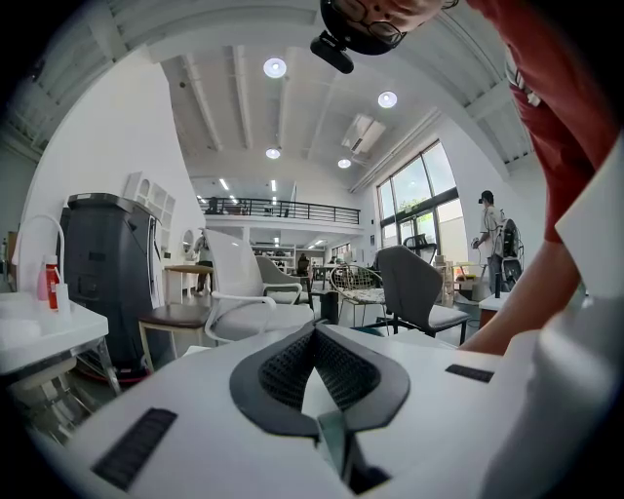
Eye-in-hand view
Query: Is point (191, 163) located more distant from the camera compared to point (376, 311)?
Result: Yes.
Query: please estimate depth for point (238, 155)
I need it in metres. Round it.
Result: 4.8 meters.
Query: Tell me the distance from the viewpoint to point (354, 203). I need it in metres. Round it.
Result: 6.1 meters.
